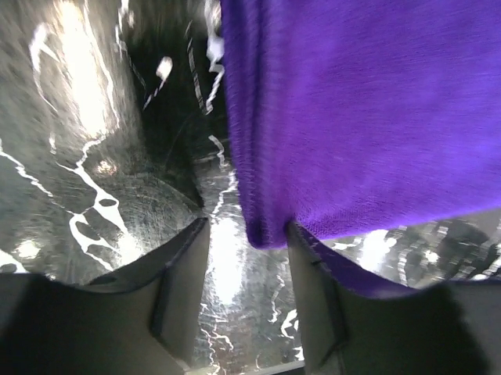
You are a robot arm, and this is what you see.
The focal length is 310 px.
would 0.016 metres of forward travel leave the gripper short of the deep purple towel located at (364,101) yes
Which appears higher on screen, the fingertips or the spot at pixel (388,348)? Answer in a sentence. The fingertips are higher in the frame.
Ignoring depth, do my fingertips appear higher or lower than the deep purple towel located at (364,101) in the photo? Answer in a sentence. The fingertips are lower in the photo.
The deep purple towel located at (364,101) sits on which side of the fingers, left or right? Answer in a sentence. With the gripper as reference, the deep purple towel located at (364,101) sits to the right.
